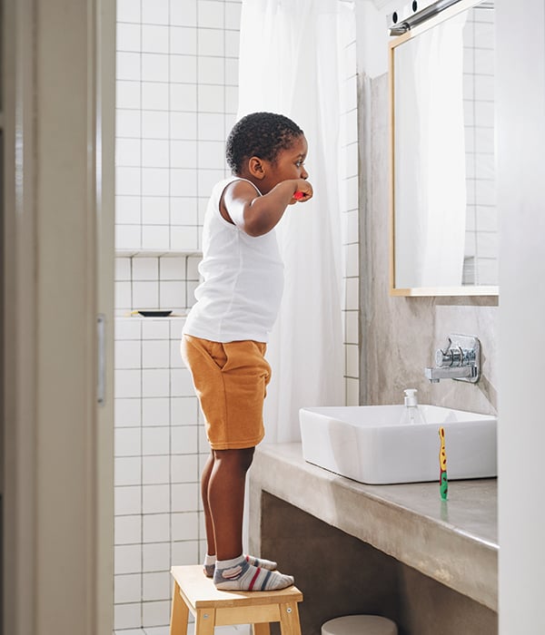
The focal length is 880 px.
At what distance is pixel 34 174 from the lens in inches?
40.1

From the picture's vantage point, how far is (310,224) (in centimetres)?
296

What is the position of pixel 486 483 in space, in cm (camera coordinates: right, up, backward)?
(51, -40, -212)

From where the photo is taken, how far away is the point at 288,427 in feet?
9.61

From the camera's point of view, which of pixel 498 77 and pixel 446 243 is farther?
pixel 446 243

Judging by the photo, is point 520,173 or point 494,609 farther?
point 494,609

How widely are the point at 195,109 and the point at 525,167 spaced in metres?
2.37

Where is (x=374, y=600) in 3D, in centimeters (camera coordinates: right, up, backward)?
(34, -94, -293)

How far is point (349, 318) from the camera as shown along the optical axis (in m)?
3.11

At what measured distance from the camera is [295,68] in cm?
293

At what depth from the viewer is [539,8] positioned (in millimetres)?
1243

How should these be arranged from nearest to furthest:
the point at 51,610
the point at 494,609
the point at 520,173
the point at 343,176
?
the point at 51,610
the point at 520,173
the point at 494,609
the point at 343,176

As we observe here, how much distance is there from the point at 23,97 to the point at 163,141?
98.1 inches

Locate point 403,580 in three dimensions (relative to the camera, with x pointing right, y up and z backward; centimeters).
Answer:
(43, -87, -292)

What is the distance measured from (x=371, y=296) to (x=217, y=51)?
48.2 inches

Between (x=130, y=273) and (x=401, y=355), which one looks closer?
(x=401, y=355)

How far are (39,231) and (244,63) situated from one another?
2.06 m

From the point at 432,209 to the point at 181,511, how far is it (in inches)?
59.6

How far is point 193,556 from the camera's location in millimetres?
3383

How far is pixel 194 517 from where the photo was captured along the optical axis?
11.0 ft

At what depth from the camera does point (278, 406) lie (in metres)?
2.92

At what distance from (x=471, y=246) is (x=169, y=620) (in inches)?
73.9

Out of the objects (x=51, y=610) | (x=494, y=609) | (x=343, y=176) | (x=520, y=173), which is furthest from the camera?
(x=343, y=176)
